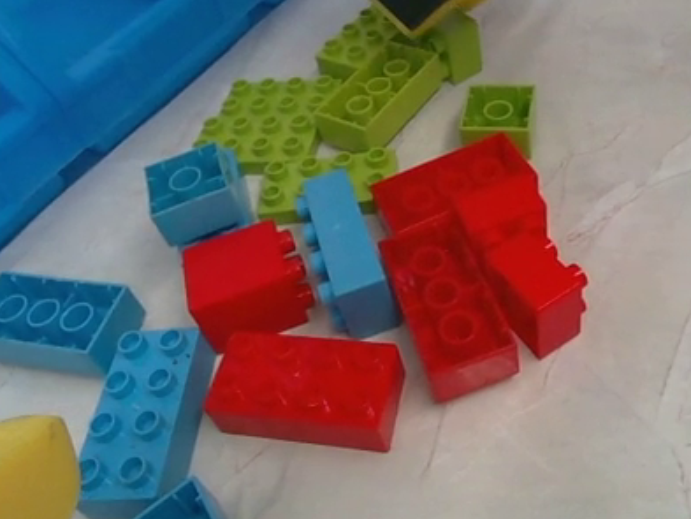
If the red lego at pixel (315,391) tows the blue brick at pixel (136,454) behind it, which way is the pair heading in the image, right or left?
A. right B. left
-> A
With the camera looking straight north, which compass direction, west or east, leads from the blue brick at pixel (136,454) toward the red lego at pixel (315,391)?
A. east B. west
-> A
